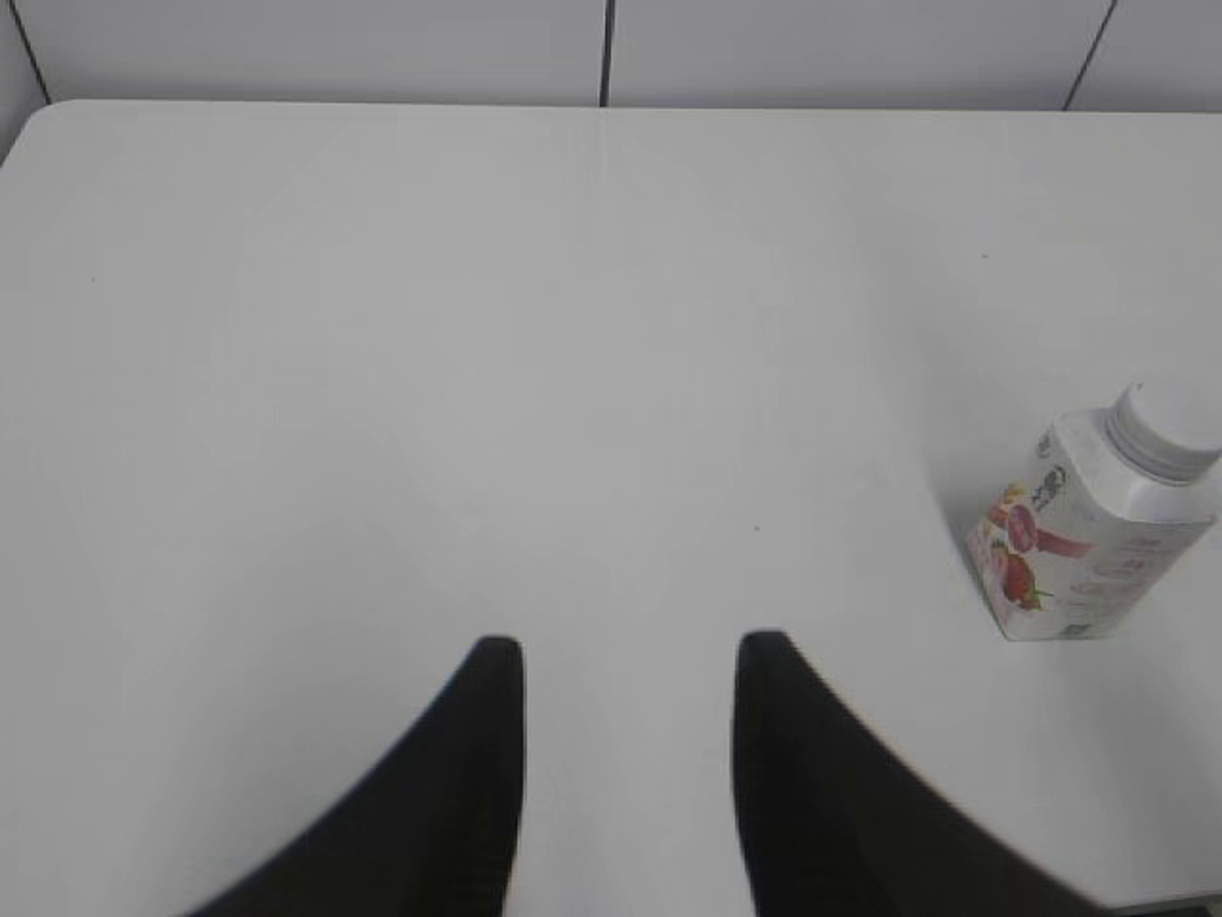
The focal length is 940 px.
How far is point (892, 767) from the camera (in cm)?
8.6
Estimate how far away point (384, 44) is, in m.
0.648
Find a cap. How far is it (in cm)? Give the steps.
Location: (1165, 425)
Edge pixels: (1137, 465), (1200, 390)
Size in the image = sqrt((1200 - 1137)^2 + (465 - 390)^2) = 98 px
True size ≈ 3.9 cm
Depth = focal length * true size / size in the image = 940 * 3.9 / 98 = 37.4 cm
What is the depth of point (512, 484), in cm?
43.9
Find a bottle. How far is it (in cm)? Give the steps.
Location: (1114, 497)
Edge pixels: (997, 617), (1201, 400)
Size in the image = sqrt((1201 - 997)^2 + (617 - 400)^2) = 298 px
True size ≈ 11.8 cm
Depth = focal length * true size / size in the image = 940 * 11.8 / 298 = 37.2 cm
